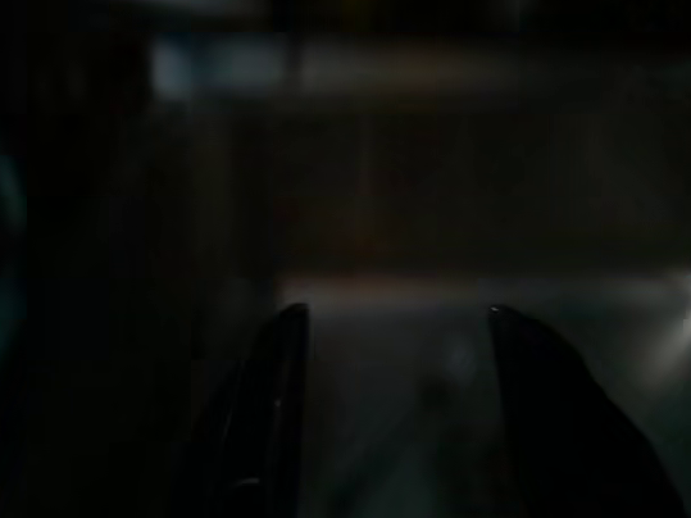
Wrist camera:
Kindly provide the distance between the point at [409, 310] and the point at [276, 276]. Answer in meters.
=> Best guess: 0.102 meters.
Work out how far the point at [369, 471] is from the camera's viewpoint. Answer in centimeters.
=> The camera is 30.7 centimeters from the point at [369, 471].
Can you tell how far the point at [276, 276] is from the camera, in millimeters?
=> Approximately 373 millimeters.
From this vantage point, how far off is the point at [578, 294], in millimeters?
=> Somewhere near 420 millimeters.
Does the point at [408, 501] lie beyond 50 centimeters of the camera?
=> no
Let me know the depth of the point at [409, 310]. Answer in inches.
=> Close to 15.3 inches.
